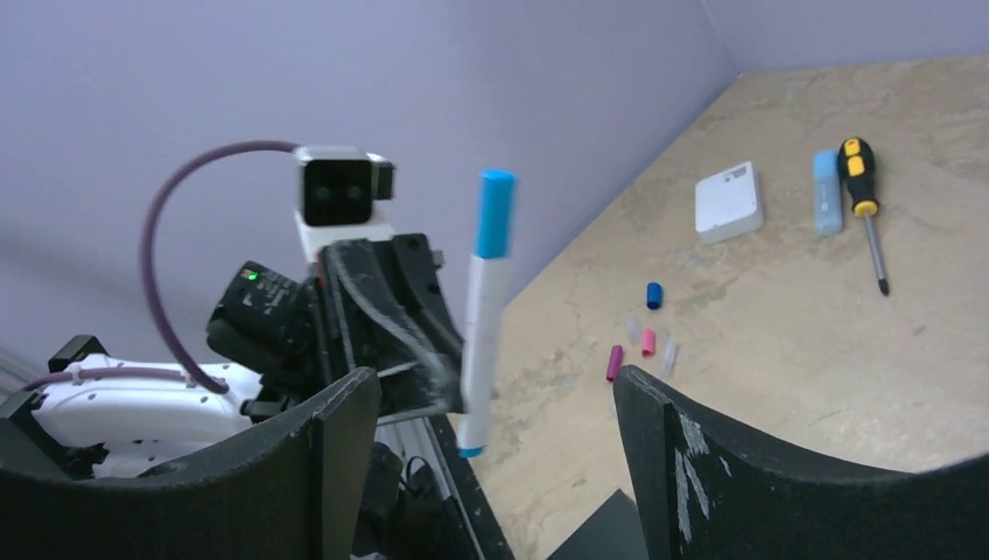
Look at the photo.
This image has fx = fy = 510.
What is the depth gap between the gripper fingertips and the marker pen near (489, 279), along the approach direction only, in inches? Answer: ~1.9 inches
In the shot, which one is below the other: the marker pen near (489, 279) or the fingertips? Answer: the fingertips
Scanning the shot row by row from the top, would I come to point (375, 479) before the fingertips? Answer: no
